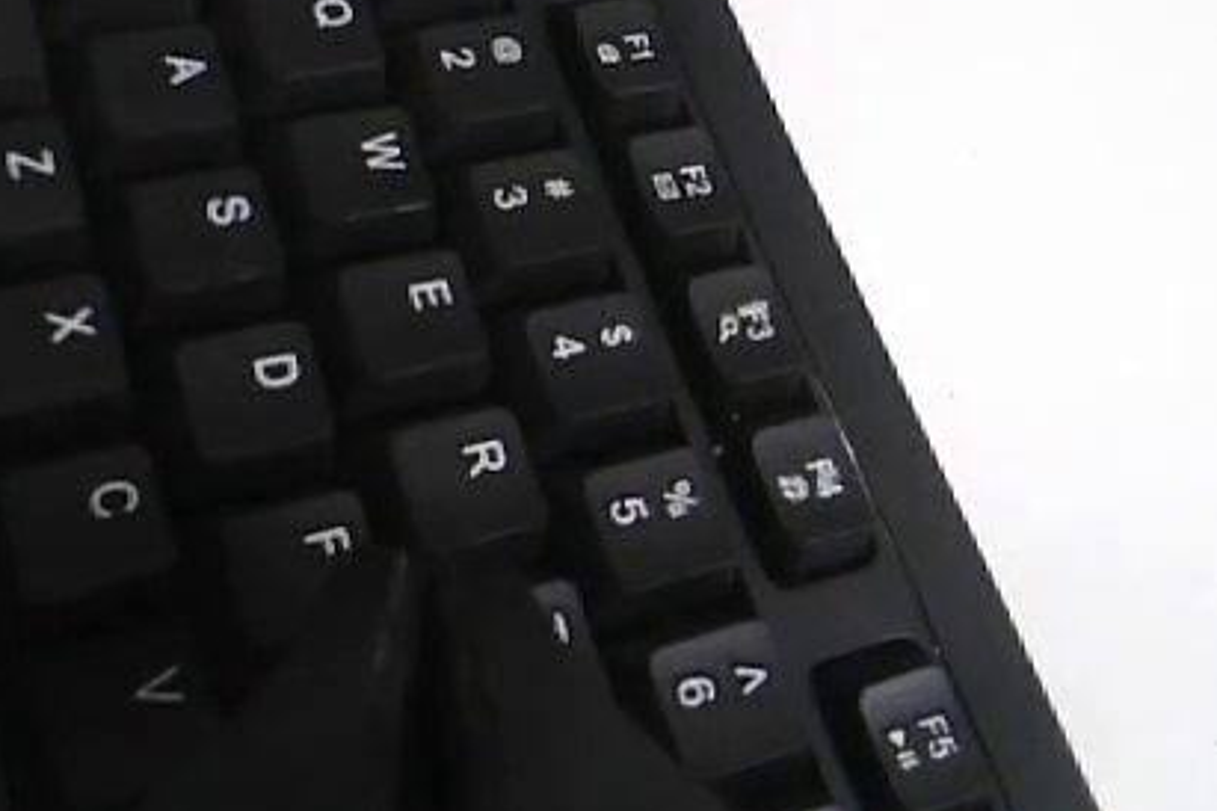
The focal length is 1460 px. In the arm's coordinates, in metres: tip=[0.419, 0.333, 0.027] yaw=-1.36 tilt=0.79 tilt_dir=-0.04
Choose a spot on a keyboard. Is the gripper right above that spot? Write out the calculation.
Keyboard: at (69, 208)
Going straight down, the gripper lands at: (369, 753)
Error right in the picture ~ -0.033 m
Error up in the picture ~ 0.054 m
Picture right, in the arm's axes = (cos(yaw), sin(yaw)) = (cos(-1.36), sin(-1.36)) = (0.209, -0.978)
Picture up, in the arm's axes = (-sin(yaw), cos(yaw)) = (0.978, 0.209)
Move = error right * picture right + error up * picture up = -0.033 * (0.209, -0.978) + 0.054 * (0.978, 0.209) = (0.046, 0.044) m
New position = tip + move = (0.419, 0.333) + (0.046, 0.044) = (0.465, 0.377) m
Length of the move = sqrt(0.046**2 + 0.044**2) = 0.064 m
Lined up (within 0.02 m)? 0.064 >= 0.02, so no
